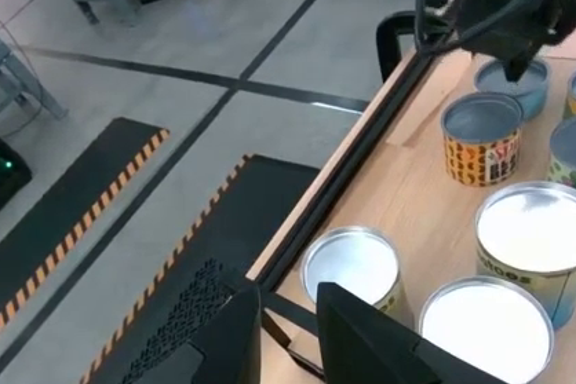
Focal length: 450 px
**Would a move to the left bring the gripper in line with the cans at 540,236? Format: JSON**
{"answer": false}

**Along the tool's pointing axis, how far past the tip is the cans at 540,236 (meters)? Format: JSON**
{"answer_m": 0.157}

